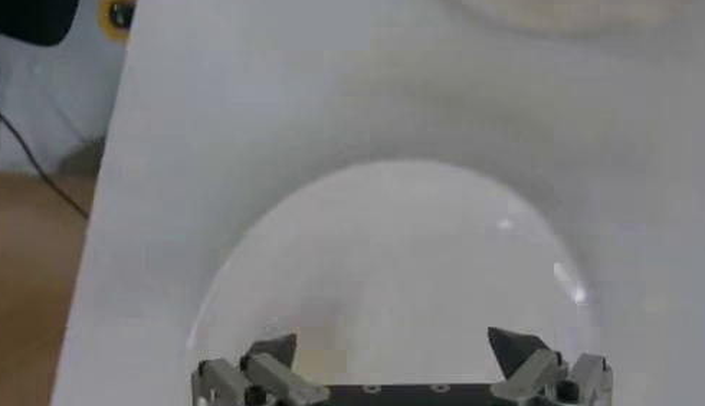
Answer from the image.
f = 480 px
[request] What's the camera depth reading for the spot at pixel (58,42)?
[reply] The depth is 79.6 cm.
[request] What's the depth of the spot at pixel (426,117) in this frame?
[reply] Depth: 36.8 cm.
[request] Along the viewing direction, how far away is the spot at pixel (194,143)?
[reply] Around 34.0 cm.
[request] What's the depth of the spot at pixel (49,216) in this frame?
[reply] Approximately 103.5 cm.
[request] Please report the distance between the lens and the spot at pixel (131,366).
[reply] Roughly 32.7 cm from the viewpoint.
[request] how far between the spot at pixel (194,143) and the spot at pixel (36,267)
[reply] About 90.8 cm apart.
[request] how far away is the spot at pixel (426,117) from the spot at pixel (58,42)
[reply] Roughly 70.8 cm.
